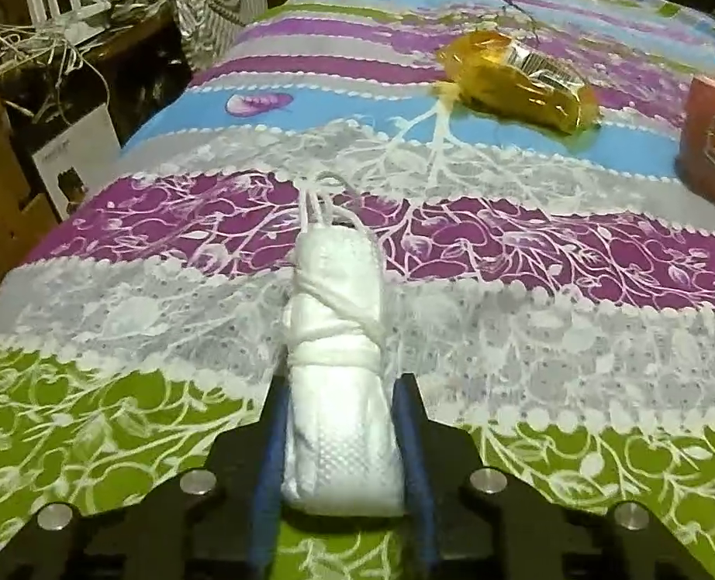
Query: How far does pixel (14, 447) sit from pixel (143, 110)? I need it in centimeters. Digits only.
Result: 107
Query: Between pixel (101, 412) and pixel (8, 13), which is nearer the lens?
Result: pixel (101, 412)
Query: what is distance between pixel (401, 138) and pixel (8, 13)
I need it in centimeters. Digits only.
Result: 122
Query: In this image, which is closer: pixel (401, 138) or pixel (557, 242)?
Result: pixel (557, 242)
